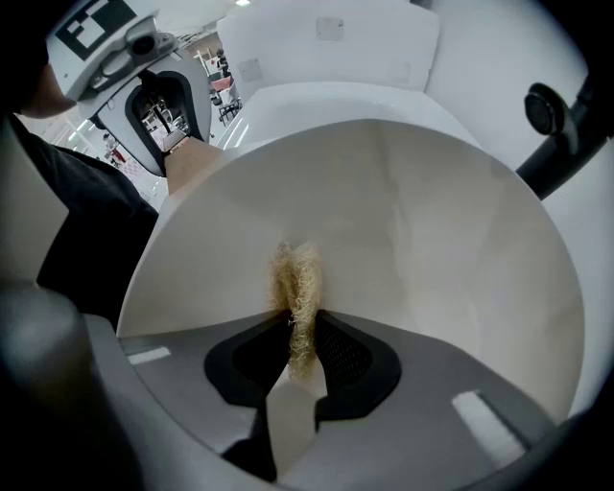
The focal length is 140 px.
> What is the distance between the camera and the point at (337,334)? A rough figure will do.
~7 cm
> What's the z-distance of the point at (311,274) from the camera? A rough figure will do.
~10 cm
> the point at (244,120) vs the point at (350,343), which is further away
the point at (244,120)
